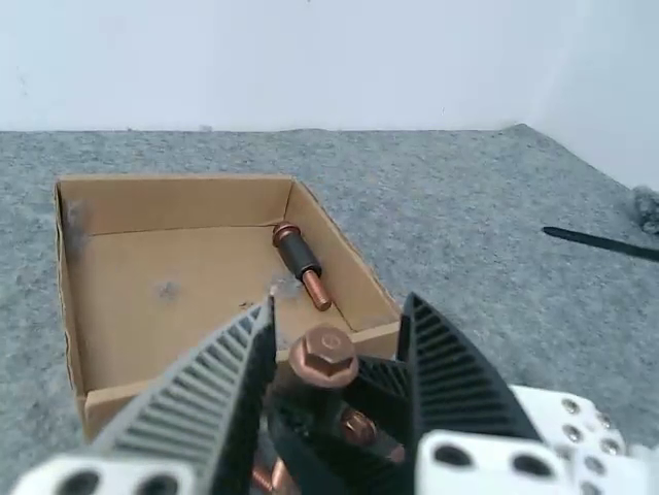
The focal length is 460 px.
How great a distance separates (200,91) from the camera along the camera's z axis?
1.553ft

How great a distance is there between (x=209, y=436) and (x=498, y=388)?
52 millimetres

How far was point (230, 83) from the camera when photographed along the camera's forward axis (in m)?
0.484

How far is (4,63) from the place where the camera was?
1.241 feet

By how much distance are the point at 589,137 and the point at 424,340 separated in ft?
2.511

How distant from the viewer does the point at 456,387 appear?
85 mm

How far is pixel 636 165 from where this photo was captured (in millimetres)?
677

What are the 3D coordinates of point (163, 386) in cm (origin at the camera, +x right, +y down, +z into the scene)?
(-3.3, 2.6, 9.3)

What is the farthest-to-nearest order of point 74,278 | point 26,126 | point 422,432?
point 26,126 > point 74,278 > point 422,432

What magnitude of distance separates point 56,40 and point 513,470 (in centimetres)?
45.7

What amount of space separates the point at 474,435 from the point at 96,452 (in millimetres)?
61

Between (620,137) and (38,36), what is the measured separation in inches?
29.15

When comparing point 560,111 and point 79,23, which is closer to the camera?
point 79,23

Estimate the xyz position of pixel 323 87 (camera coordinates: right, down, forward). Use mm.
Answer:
(-6, -193, 543)

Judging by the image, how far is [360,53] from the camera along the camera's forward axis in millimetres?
540

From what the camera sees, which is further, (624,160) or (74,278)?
(624,160)

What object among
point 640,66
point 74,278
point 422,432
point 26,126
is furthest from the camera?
point 640,66

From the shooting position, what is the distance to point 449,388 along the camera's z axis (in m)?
0.085

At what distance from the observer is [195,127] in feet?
1.620

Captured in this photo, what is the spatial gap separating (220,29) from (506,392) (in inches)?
17.96

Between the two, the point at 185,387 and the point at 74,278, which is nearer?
the point at 185,387

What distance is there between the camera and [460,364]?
0.091m

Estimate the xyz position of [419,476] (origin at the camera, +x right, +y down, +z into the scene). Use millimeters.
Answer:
(13, 33, 68)
